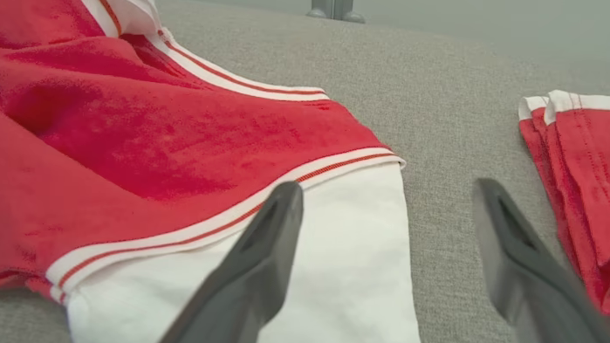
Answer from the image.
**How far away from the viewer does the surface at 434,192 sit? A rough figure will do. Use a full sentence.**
The surface at 434,192 has a depth from the camera of 23 cm.

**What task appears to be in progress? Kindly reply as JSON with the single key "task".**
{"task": "folding or arranging fabric items"}

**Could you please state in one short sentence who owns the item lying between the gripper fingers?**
The photo does not show who owns it.

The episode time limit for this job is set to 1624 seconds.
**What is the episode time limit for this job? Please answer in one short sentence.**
The episode time limit is 1624 seconds.

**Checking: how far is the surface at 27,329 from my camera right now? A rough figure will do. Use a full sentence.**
Measured from the camera, the surface at 27,329 is 19 cm away.

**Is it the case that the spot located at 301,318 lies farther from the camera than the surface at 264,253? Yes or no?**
Yes

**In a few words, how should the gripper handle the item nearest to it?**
Pinch an edge gently; avoid snagging.

